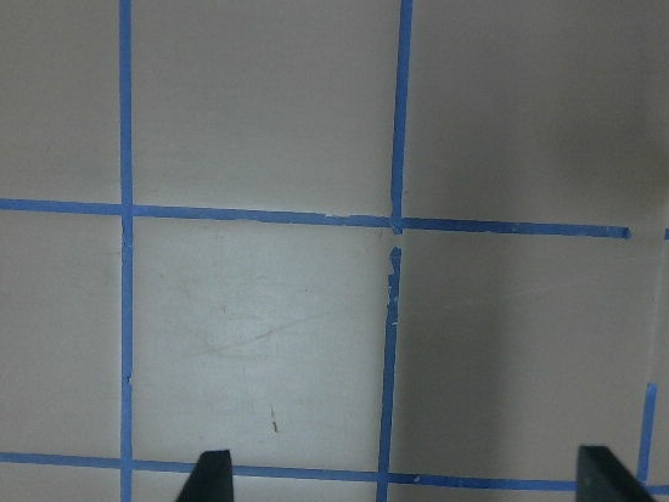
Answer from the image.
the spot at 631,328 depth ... 49 cm.
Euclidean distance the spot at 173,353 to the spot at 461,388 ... 26 cm.
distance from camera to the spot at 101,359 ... 52 cm.
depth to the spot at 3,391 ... 53 cm.
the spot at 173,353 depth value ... 52 cm.
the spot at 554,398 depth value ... 50 cm.
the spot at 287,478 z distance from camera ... 53 cm.
